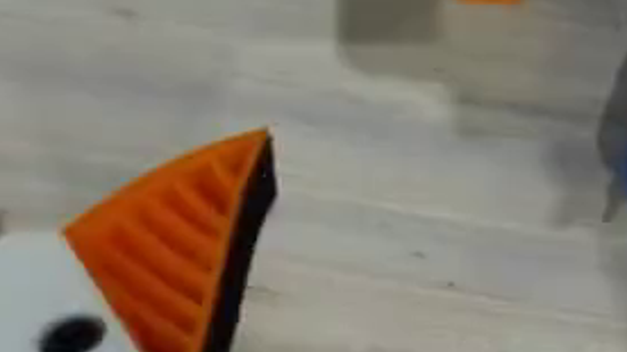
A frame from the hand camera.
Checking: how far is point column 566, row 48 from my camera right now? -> 329 mm
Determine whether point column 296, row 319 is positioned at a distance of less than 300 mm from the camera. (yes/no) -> no
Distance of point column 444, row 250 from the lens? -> 383 mm
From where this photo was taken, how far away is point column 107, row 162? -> 393 mm
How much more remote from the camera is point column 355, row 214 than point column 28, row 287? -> 246 mm
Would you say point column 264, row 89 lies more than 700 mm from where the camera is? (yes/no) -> no
